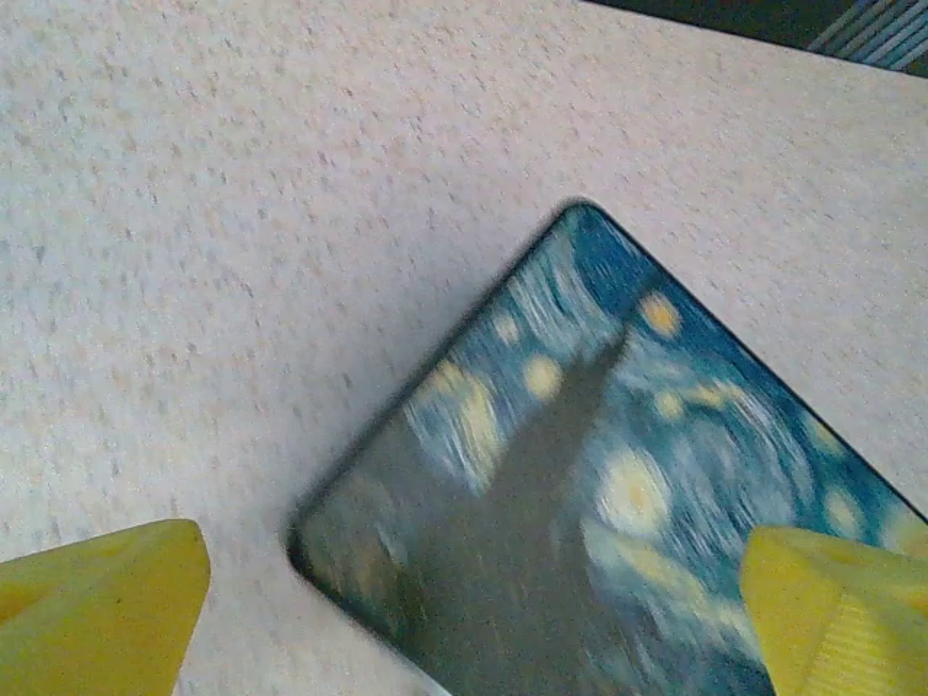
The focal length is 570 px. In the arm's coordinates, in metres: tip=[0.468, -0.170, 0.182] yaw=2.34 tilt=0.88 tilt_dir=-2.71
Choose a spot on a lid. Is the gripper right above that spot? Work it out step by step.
Lid: at (611, 479)
Going straight down, the gripper lands at: (369, 552)
Gap right in the image ≈ 0.084 m
Gap up in the image ≈ 0.025 m
Image right, in the arm's axes = (cos(yaw), sin(yaw)) = (cos(2.34), sin(2.34)) = (-0.696, 0.718)
Image up, in the arm's axes = (-sin(yaw), cos(yaw)) = (-0.718, -0.696)
Move = gap right · image right + gap up · image up = 0.084 · (-0.696, 0.718) + 0.025 · (-0.718, -0.696) = (-0.076, 0.043) m
Goal = tip + move = (0.468, -0.170) + (-0.076, 0.043) = (0.392, -0.127) m
Length of the move = √((-0.076)² + 0.043²) = 0.087 m
Lined up (within 0.02 m)? 0.087 ≥ 0.02, so no
